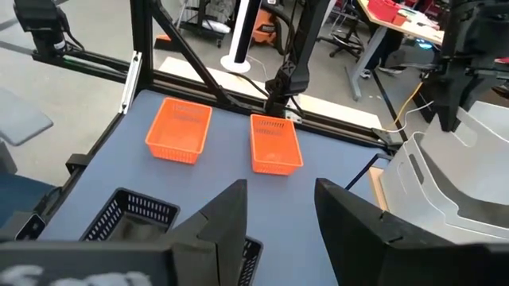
If I wanted my jaws lined up with the white basket seen at (467, 152), how far would I slide sideways, in centimetres? Return JSON. Positive means right.
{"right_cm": 25.0}

so is the black basket seen at (135, 218) left of the tool tip or what
Return JSON.
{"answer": true}

How much farther forward along the gripper's pointing direction is the black basket seen at (135, 218) than the fingertips, in centimetres? Return JSON.
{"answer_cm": 28.8}

What's the remaining forward stroke to the white basket seen at (467, 152), in centimetres? Return JSON.
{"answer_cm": 19.5}

